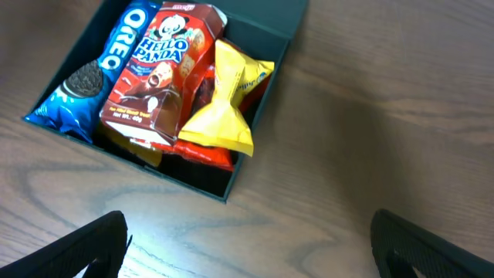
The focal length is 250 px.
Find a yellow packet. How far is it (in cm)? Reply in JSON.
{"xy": [217, 127], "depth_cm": 21.2}
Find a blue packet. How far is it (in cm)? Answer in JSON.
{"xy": [67, 112], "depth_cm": 21.4}
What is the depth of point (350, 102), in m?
0.338
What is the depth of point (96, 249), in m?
0.082
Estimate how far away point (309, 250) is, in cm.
29.2
